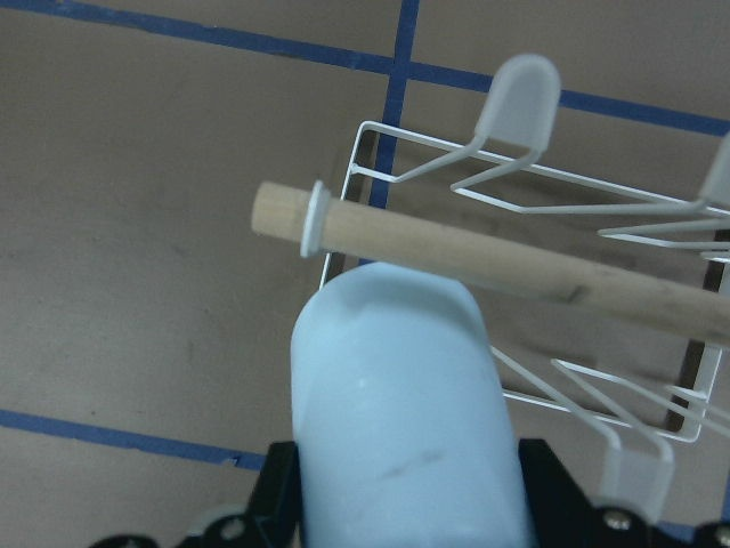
Between the cup near 399,411 and the spot at pixel 706,432, the one closer to the camera is the cup near 399,411.
The distance separating the spot at pixel 625,384 and the spot at pixel 706,432 is roughly 0.058 m.
When the spot at pixel 161,445 and the spot at pixel 519,268 are compared by camera distance, the farther is the spot at pixel 161,445.
The spot at pixel 451,210 lies at roughly 0.305 m from the camera.
